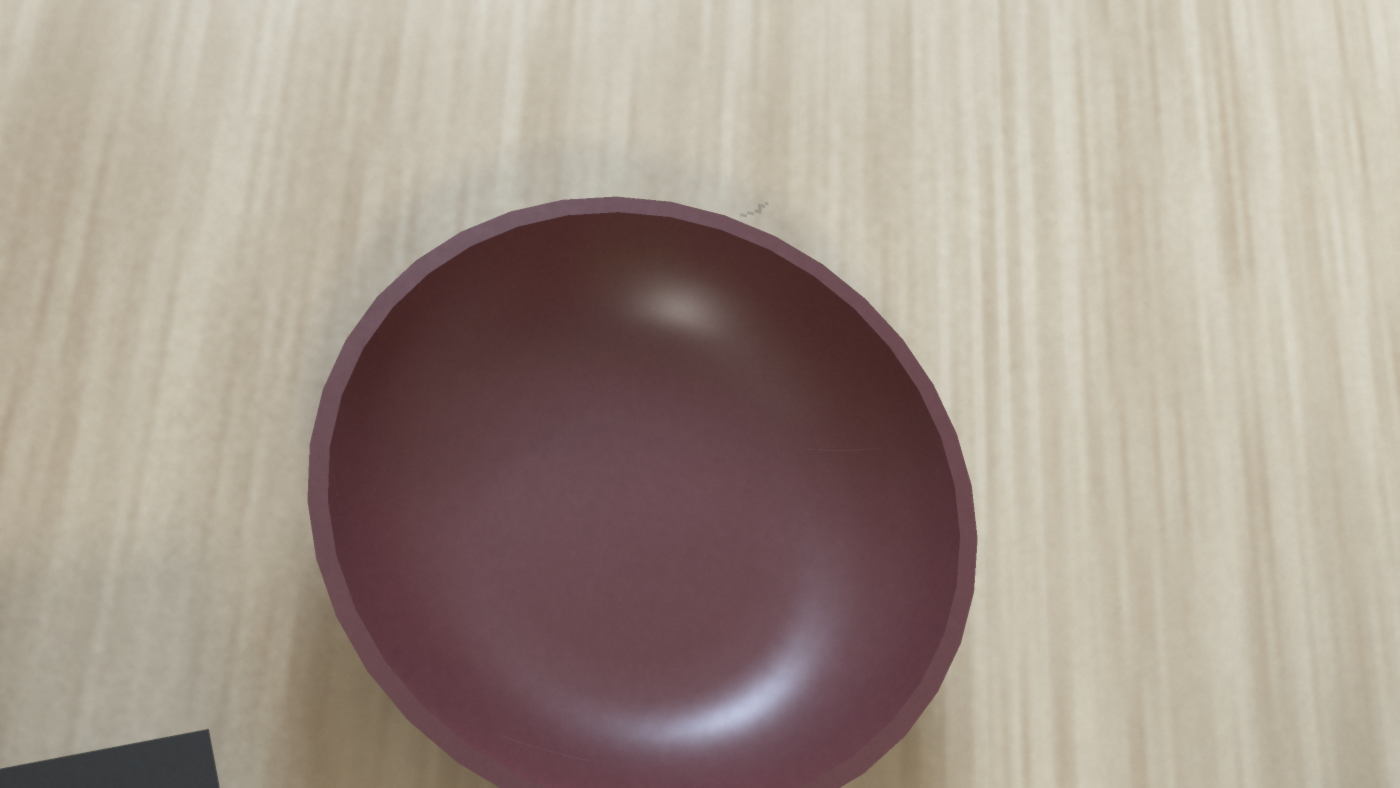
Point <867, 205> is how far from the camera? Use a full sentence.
The camera sees point <867, 205> at a depth of 382 mm.

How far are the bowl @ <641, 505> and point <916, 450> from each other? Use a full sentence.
The actual distance between the bowl @ <641, 505> and point <916, 450> is close to 47 mm.

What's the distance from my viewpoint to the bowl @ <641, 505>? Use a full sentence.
The depth at the bowl @ <641, 505> is 339 mm.

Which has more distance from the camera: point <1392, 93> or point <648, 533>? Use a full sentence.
From the camera's viewpoint, the farther of point <648, 533> and point <1392, 93> is point <1392, 93>.

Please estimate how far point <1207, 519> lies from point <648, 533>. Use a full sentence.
Measured point to point, point <1207, 519> and point <648, 533> are 106 mm apart.

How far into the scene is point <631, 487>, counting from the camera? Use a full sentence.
In this image, the depth of point <631, 487> is roughly 340 mm.

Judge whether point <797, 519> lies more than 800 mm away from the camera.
Nope.

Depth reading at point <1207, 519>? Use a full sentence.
The depth at point <1207, 519> is 371 mm.

